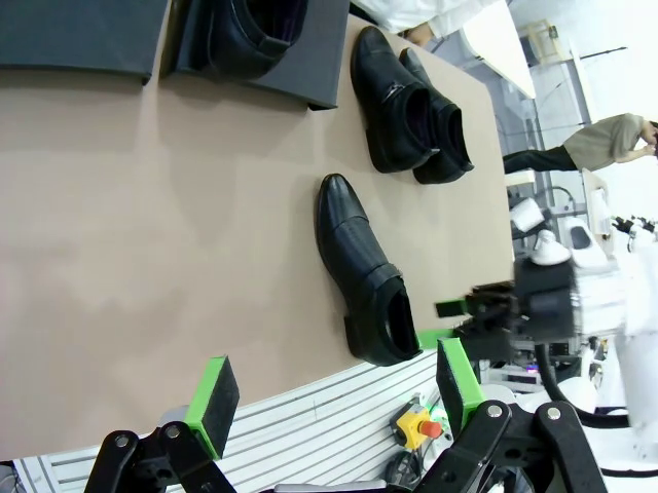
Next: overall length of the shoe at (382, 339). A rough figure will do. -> 26 centimeters
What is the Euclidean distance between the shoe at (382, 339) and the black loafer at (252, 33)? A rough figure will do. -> 38 centimeters
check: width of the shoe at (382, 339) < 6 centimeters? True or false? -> False
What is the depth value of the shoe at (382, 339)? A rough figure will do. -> 47 centimeters
